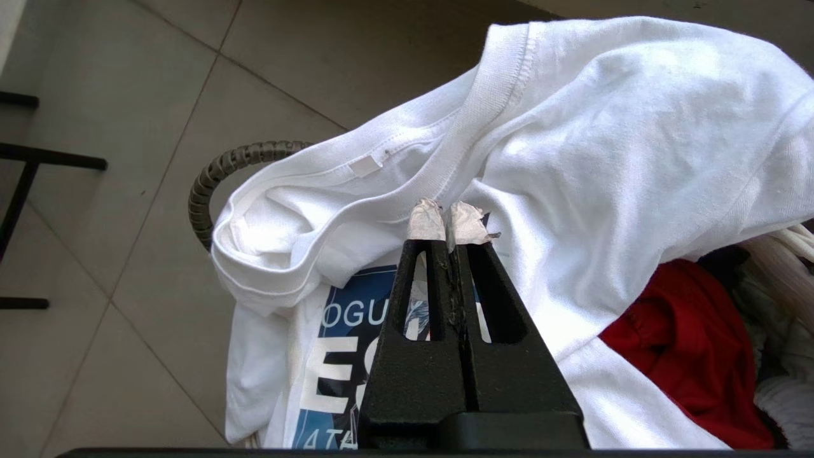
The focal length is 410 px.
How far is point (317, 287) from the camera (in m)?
0.271
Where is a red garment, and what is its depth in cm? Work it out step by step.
Pixel: (686, 343)
Opposite edges: (675, 403), (744, 326)
Span in pixels = √((744 - 675)² + (403 - 326)²) = 103 px
True span ≈ 4.9 cm
Distance from the camera = focal length × true span / span in pixels = 410 × 4.9 / 103 = 19.5 cm
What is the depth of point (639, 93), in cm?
16.6
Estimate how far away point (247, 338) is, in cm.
28.5
